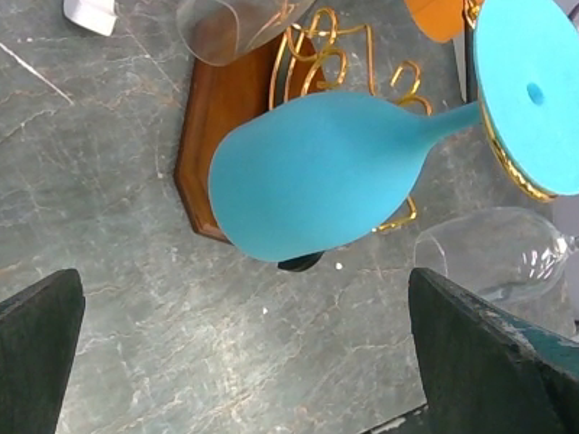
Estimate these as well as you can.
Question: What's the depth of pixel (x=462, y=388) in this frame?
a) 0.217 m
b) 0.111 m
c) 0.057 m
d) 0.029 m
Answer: b) 0.111 m

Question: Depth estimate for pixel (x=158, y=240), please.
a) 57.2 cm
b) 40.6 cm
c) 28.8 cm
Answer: b) 40.6 cm

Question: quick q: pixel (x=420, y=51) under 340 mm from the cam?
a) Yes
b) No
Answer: b) No

